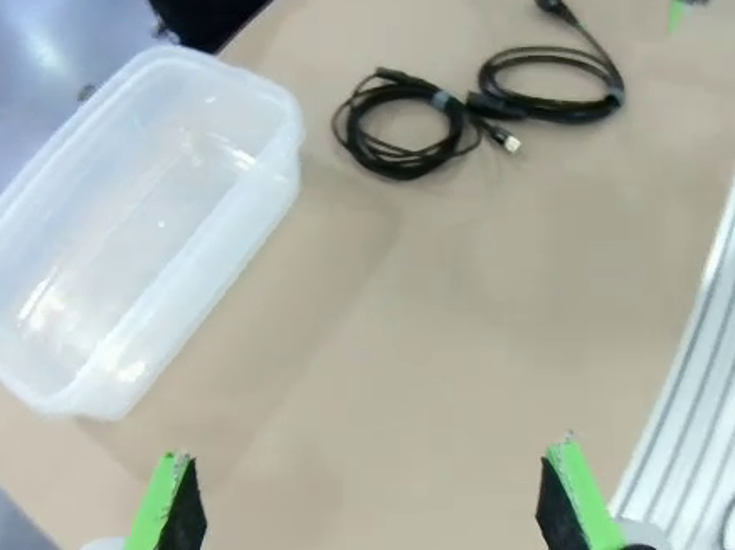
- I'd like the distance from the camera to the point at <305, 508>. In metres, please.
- Approx. 0.460 metres.
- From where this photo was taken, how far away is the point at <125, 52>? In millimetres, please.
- Approx. 2068 millimetres.
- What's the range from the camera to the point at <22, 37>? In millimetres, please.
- Approx. 2225 millimetres.
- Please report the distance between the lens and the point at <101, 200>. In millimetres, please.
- Approx. 589 millimetres.
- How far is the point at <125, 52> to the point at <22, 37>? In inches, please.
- Approx. 25.4 inches.
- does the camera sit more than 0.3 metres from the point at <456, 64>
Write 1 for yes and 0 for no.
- 1
